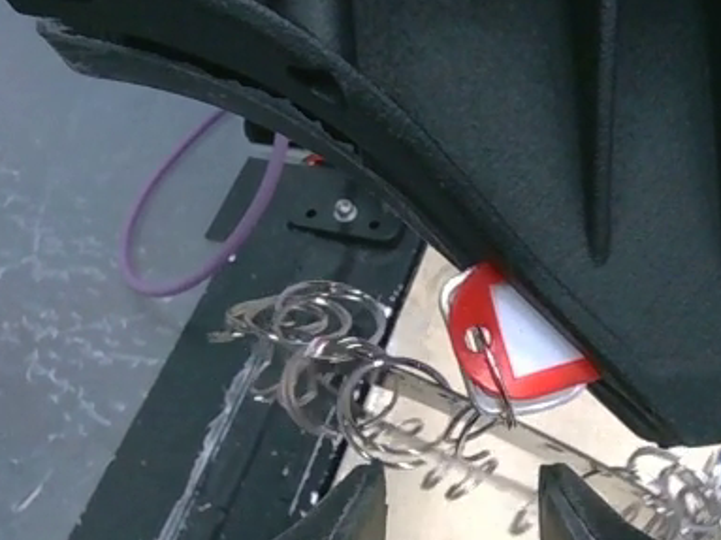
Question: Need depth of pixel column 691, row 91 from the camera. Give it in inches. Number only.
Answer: 4.5

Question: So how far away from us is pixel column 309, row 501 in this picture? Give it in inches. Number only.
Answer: 15.7

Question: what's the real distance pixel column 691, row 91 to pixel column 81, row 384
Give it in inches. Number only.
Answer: 16.1

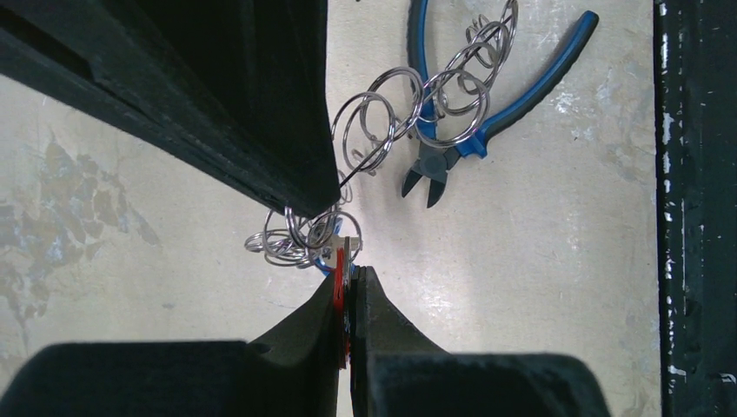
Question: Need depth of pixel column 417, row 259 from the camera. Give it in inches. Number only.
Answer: 10.7

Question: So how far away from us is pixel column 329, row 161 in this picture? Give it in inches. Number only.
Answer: 3.8

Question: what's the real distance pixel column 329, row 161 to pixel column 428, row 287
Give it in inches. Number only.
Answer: 7.8

